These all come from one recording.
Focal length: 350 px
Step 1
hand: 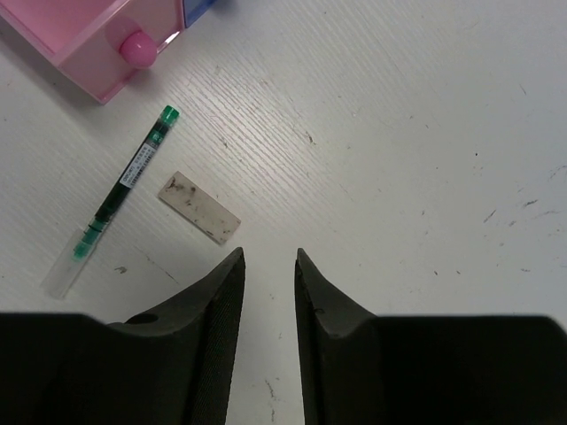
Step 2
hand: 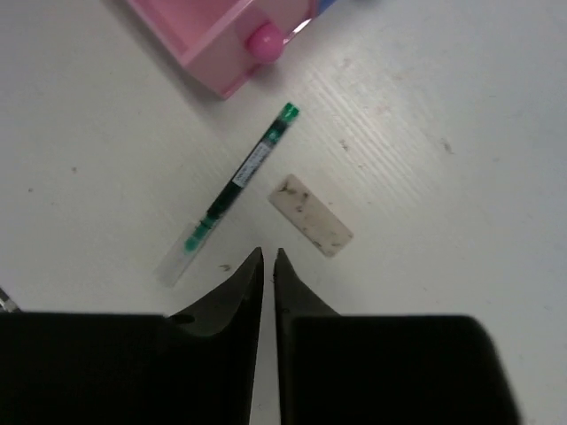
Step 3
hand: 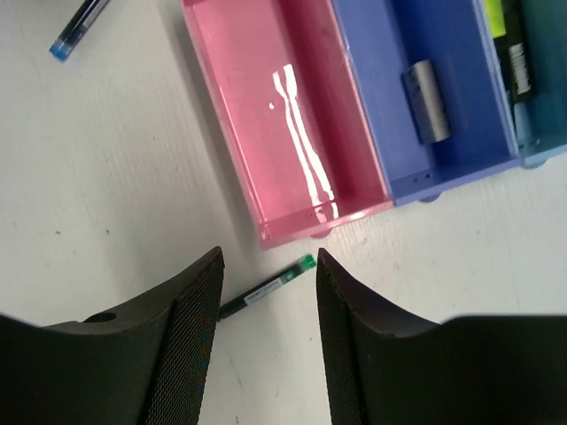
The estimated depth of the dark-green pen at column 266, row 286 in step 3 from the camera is 0.252 meters.
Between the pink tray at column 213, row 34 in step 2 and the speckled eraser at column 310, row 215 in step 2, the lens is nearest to the pink tray.
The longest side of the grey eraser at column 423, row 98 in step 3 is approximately 0.054 meters.
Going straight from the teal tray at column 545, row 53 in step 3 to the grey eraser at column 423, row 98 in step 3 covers 0.087 meters.
